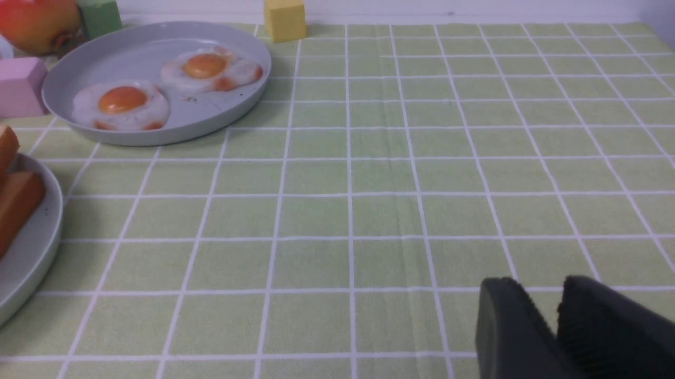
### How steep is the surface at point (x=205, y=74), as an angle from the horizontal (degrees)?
~9°

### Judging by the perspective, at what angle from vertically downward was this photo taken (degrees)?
~47°

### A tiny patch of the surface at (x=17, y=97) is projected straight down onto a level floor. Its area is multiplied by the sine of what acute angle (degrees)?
~1°

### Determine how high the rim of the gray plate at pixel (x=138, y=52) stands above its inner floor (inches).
~0.7 inches

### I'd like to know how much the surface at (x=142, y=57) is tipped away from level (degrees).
~5°

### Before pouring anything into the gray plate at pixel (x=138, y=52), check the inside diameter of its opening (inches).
~7.0 inches

